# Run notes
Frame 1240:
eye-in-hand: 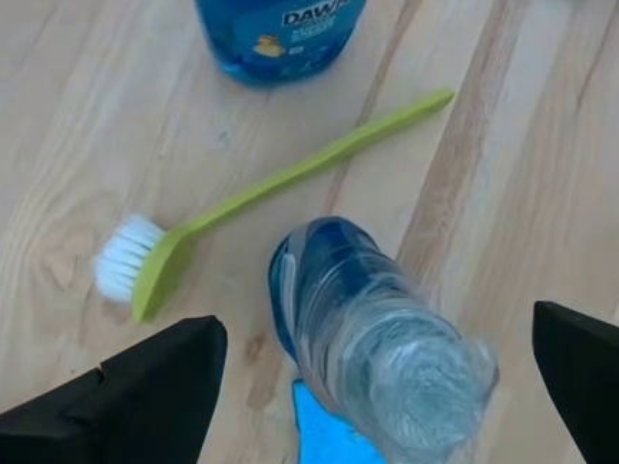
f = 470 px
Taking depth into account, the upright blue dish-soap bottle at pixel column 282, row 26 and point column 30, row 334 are nineteen centimetres apart.
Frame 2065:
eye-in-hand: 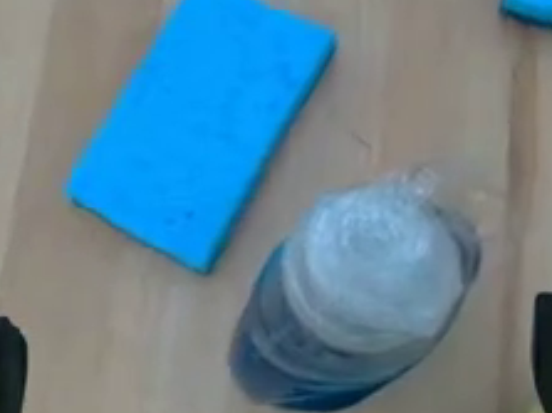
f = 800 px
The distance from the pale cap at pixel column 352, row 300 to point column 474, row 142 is nineteen centimetres.
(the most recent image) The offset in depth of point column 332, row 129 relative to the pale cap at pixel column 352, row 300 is eighteen centimetres.
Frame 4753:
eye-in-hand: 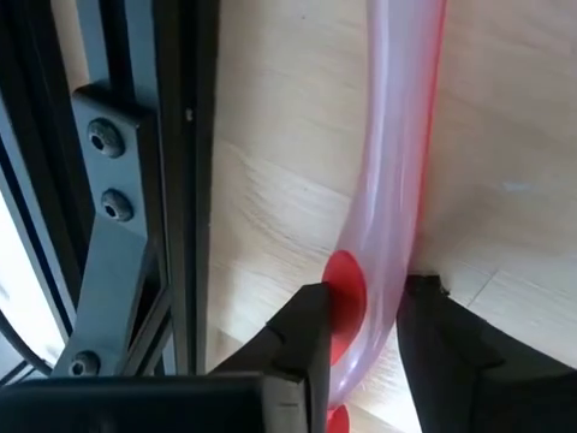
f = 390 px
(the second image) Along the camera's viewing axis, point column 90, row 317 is thirty centimetres out.
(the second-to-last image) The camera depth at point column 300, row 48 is thirty centimetres.
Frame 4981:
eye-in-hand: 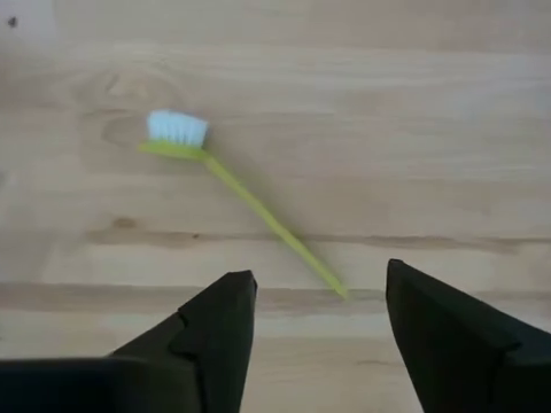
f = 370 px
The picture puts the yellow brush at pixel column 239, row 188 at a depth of twenty-nine centimetres.
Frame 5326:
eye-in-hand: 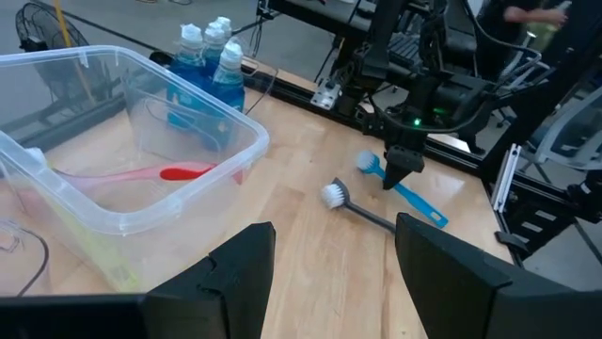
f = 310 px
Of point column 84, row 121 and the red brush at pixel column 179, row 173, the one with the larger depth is point column 84, row 121.
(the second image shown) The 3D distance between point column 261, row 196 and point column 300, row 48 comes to six centimetres.
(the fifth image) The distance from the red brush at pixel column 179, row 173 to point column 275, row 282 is seventeen centimetres.
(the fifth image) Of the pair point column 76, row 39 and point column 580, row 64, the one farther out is point column 76, row 39.
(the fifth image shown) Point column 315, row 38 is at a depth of three hundred ninety-three centimetres.
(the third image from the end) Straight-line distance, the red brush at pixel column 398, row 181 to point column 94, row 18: seven centimetres.
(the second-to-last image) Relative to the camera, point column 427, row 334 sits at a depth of eight centimetres.
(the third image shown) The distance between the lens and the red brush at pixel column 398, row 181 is eight centimetres.
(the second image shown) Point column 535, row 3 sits thirty centimetres from the camera.
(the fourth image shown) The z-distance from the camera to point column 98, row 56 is twenty-seven centimetres.
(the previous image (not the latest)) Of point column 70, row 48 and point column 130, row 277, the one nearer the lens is point column 70, row 48.
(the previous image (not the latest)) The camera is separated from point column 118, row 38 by twenty-seven centimetres.
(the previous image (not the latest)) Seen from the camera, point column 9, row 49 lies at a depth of twenty-seven centimetres.
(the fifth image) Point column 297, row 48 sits three hundred forty-two centimetres from the camera.
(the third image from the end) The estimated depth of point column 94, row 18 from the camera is eight centimetres.
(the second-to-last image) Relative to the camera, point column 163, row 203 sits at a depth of thirty centimetres.
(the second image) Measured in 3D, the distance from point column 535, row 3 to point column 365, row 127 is eight centimetres.
